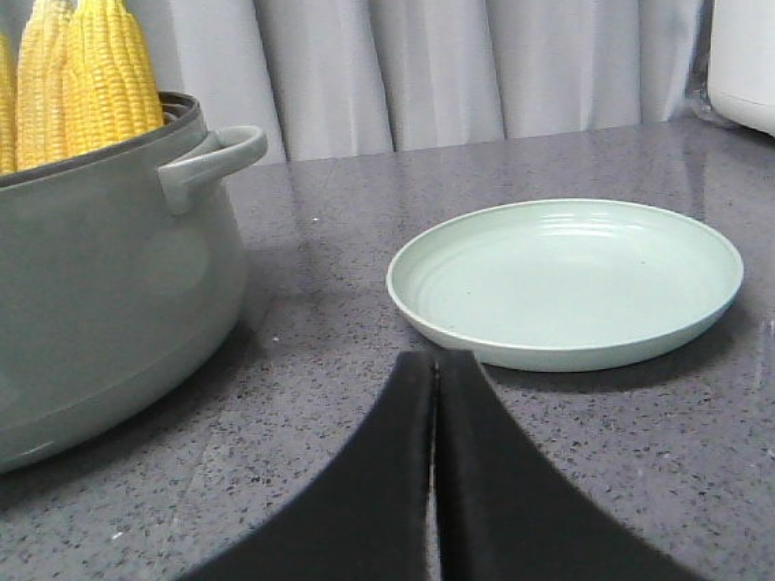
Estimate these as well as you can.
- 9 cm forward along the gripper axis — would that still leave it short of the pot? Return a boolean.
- true
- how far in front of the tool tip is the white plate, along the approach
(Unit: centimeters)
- 27.3 cm
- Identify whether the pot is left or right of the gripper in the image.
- left
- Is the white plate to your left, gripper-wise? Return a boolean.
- false
